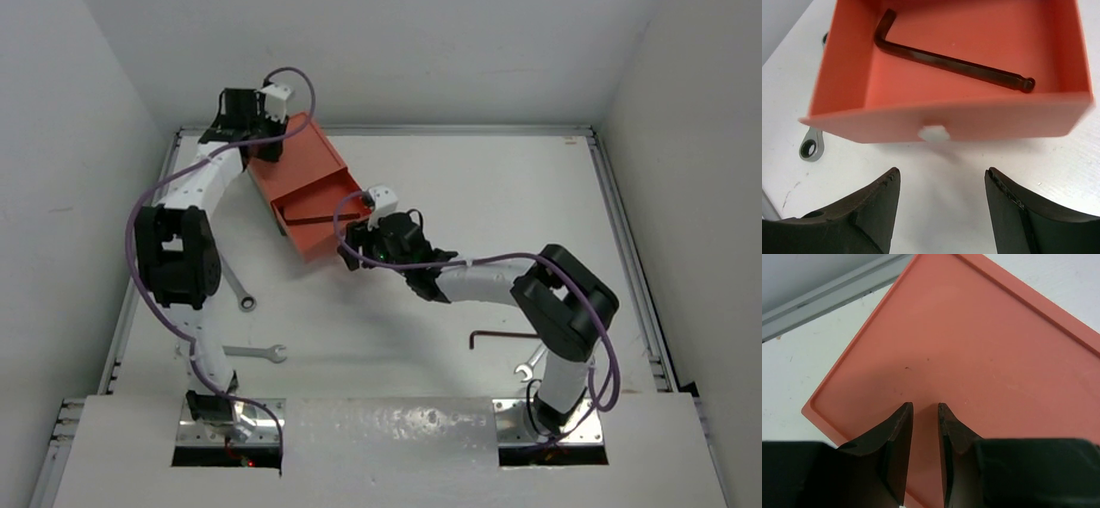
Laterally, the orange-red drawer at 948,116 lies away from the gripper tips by 0.4 cm to the right.
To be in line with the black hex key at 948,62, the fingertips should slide 0.5 cm to the right.
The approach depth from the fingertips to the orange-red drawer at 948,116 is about 2.0 cm.
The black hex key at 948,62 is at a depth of 20.4 cm.
